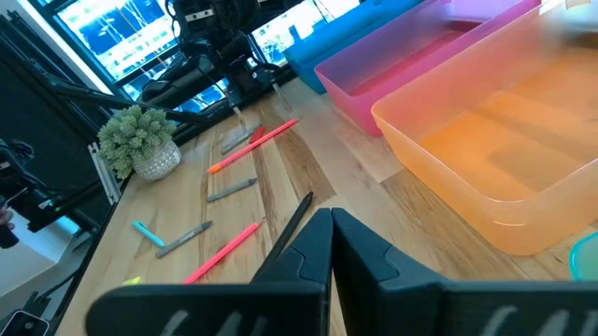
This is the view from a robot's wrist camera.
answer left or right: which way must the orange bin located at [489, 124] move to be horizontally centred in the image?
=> left
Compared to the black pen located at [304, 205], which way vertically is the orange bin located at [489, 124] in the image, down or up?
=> up
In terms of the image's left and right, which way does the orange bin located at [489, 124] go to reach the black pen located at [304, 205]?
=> left
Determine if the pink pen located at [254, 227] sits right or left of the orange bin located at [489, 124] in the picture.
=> left
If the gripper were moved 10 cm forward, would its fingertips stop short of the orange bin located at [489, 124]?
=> yes
